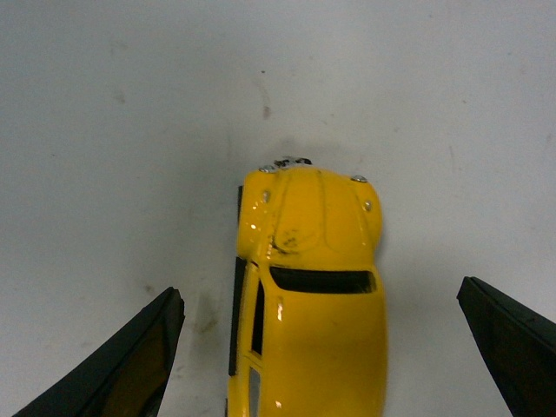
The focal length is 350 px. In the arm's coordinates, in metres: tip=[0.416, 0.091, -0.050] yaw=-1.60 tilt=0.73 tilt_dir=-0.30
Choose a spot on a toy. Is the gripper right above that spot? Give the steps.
Toy: at (308, 314)
Where the gripper would land: (305, 290)
Gap right in the image ~ -0.001 m
Gap up in the image ~ -0.006 m
Image right, in the arm's axes = (cos(yaw), sin(yaw)) = (cos(-1.60), sin(-1.60)) = (-0.029, -1.000)
Image up, in the arm's axes = (-sin(yaw), cos(yaw)) = (1.000, -0.029)
Move = gap right * image right + gap up * image up = -0.001 * (-0.029, -1.000) + (-0.006) * (1.000, -0.029) = (-0.006, 0.001) m
Target = tip + move = (0.416, 0.091) + (-0.006, 0.001) = (0.410, 0.092) m
Length of the move = sqrt((-0.006)**2 + 0.001**2) = 0.006 m
Lined up (within 0.02 m)? 0.006 < 0.02, so yes
